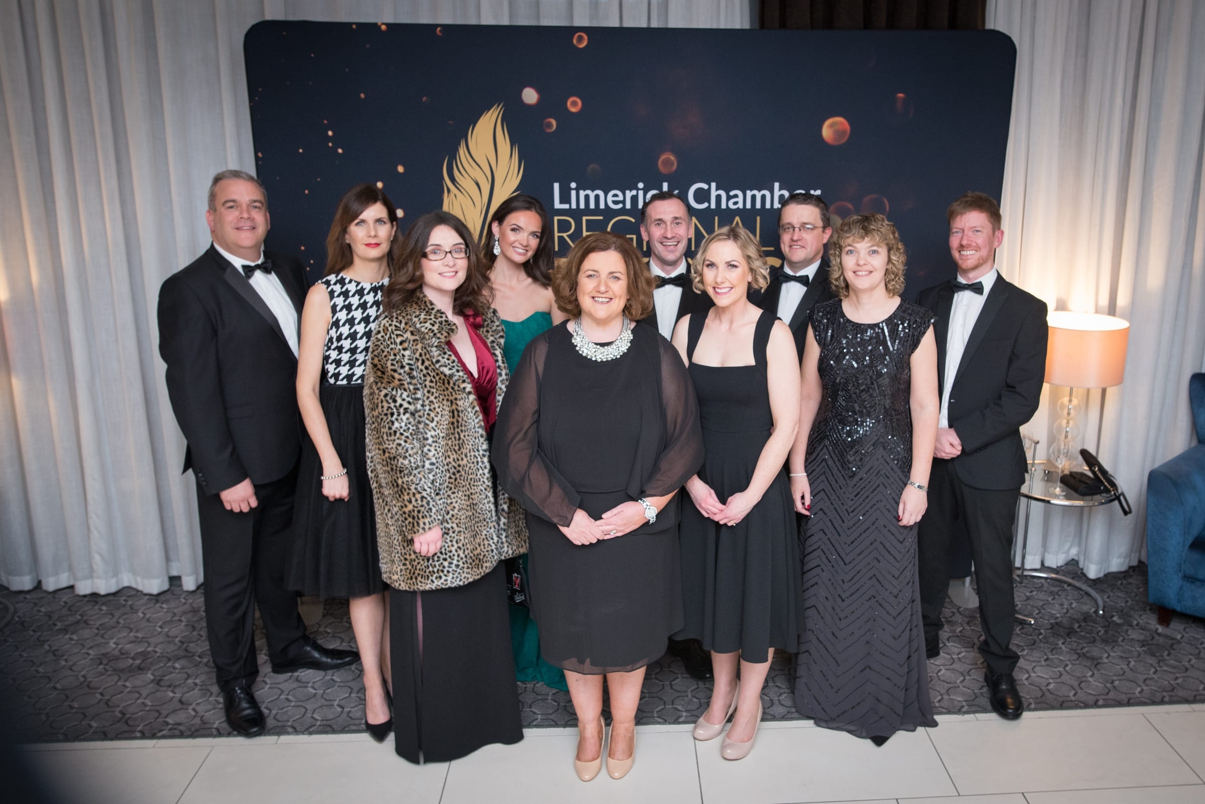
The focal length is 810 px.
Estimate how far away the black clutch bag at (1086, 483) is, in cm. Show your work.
Endpoints: (1060, 478), (1107, 491)
Physical size ≈ 22.3 cm
Apparent size = √((1107 − 1060)² + (491 − 478)²) = 49 px
Depth = focal length × physical size ÷ apparent size = 810 × 22.3 ÷ 49 = 368.6 cm
